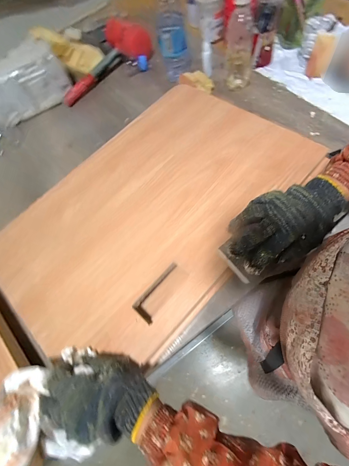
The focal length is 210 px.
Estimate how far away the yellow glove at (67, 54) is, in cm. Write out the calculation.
Edge pixels: (30, 33), (101, 60)
Actual span ~ 21.9 cm
Apparent span = sqrt((101 - 30)**2 + (60 - 33)**2) = 76 px
Distance = focal length * actual span / apparent span = 210 * 21.9 / 76 = 60.5 cm
